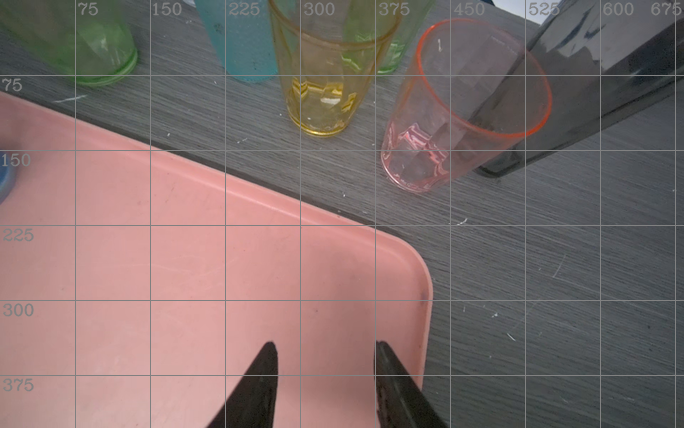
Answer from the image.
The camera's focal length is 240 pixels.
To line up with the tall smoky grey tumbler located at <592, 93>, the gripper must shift right.
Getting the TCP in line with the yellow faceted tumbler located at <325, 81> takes 0 millimeters left and 91 millimeters up.
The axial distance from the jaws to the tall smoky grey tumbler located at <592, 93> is 90 millimeters.
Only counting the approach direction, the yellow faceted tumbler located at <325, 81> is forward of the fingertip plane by 116 millimeters.
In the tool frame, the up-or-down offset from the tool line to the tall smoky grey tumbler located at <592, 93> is 85 millimeters up.
